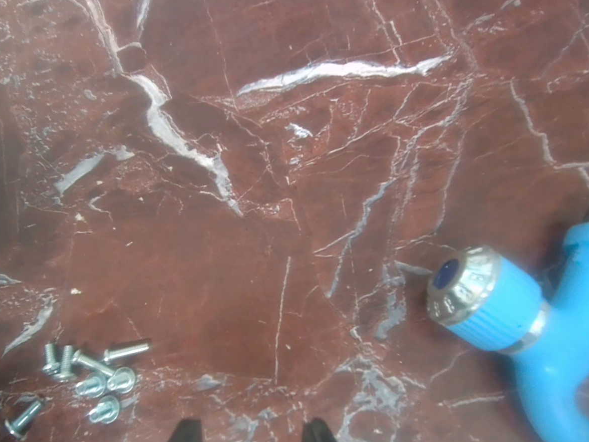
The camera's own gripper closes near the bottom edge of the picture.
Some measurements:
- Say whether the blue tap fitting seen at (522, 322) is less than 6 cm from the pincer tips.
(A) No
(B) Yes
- (A) No
